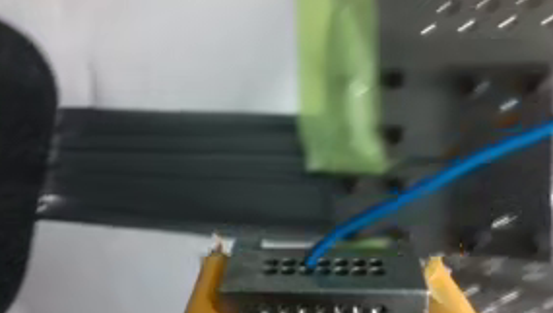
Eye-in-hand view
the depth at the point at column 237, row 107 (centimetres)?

37.8 centimetres

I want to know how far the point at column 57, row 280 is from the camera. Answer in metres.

0.513 metres

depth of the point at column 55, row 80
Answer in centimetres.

48.3 centimetres

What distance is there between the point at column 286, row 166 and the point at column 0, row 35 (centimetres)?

24.3 centimetres

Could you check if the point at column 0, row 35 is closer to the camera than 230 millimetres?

no

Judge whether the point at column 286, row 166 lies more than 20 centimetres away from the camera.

yes

